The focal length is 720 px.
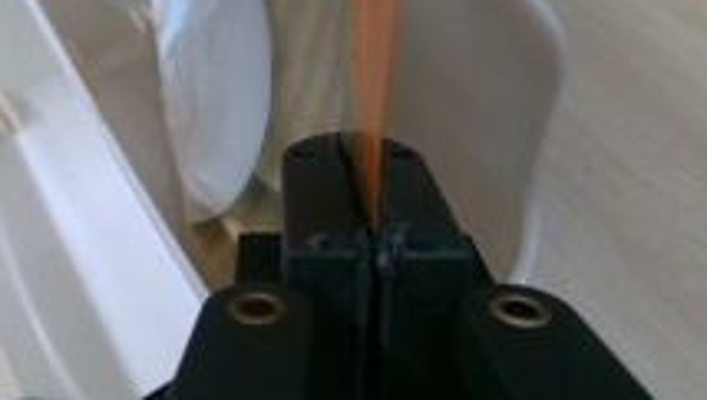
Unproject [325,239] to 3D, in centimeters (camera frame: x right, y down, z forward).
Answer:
(-0.3, 0.4, 7.9)

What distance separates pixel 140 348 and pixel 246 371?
13.0 cm

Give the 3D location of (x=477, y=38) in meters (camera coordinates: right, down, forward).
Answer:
(0.038, -0.050, 0.225)

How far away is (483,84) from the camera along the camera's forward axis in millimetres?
217

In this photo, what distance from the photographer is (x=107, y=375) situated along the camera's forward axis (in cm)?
17.9

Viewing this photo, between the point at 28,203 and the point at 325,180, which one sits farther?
the point at 28,203

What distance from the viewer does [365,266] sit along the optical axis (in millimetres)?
78

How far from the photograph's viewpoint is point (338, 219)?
0.274 ft

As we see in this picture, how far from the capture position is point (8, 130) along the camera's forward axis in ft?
0.668

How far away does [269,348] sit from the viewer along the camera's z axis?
0.066m

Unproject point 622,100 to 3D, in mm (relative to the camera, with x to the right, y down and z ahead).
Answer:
(77, -29, 215)

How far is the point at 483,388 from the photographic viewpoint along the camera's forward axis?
6.6cm

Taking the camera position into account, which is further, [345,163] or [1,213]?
[1,213]

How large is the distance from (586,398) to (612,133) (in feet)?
0.533

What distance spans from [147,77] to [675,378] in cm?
16.1

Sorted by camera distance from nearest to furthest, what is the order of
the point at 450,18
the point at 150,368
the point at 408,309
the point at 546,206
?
the point at 408,309, the point at 150,368, the point at 546,206, the point at 450,18

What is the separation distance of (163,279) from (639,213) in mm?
127

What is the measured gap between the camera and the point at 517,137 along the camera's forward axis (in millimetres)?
209

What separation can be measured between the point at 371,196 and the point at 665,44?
0.563ft

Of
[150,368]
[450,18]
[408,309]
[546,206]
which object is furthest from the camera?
[450,18]

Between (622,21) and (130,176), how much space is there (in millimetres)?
157

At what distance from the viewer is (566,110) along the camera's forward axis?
0.215 meters

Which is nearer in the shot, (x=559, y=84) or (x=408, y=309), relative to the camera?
(x=408, y=309)
